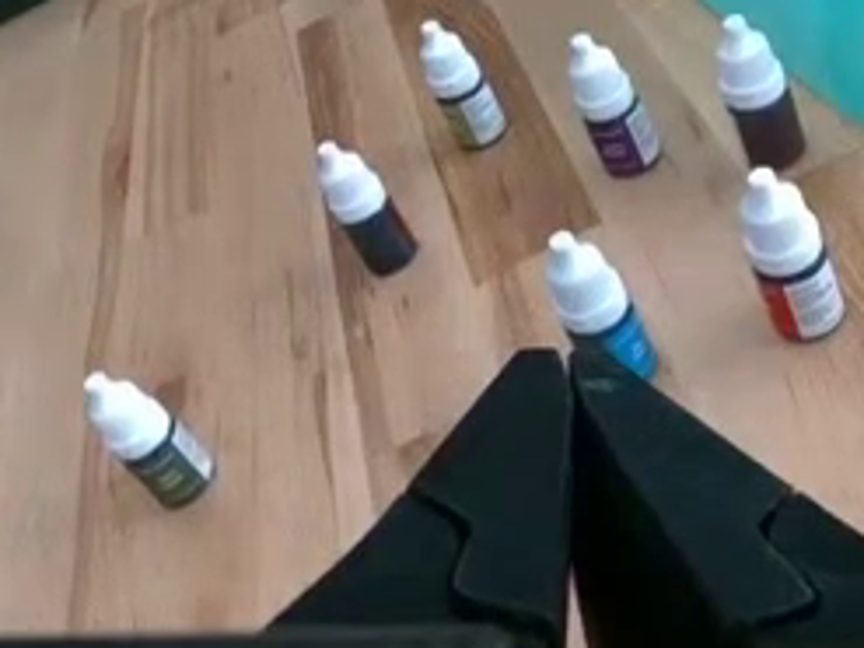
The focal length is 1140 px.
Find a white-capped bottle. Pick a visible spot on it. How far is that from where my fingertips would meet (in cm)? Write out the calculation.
Where the fingertips would meet: at (576, 393), depth ≈ 10.9 cm
White-capped bottle: at (459, 85), depth ≈ 39.4 cm
Forward = object depth - fingertip depth = 39.4 - 10.9 = 28.5 cm
Right of the fingertips ≈ -1.3 cm
Down from the fingertips ≈ -5.8 cm
Distance = √(forward² + right² + down²) = √(28.5² + (-1.3)² + (-5.8)²) = 29.1 cm
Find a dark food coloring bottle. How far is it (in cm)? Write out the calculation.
Location: (365, 215)
Opposite edges: (324, 146), (398, 269)
Span in the image = √((398 - 324)² + (269 - 146)²) = 144 px
Physical span ≈ 4.7 cm
Distance = focal length × physical span / span in the image = 1140 × 4.7 / 144 = 37.2 cm
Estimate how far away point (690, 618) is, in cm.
6.5
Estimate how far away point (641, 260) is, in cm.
33.2
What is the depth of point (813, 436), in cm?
26.6
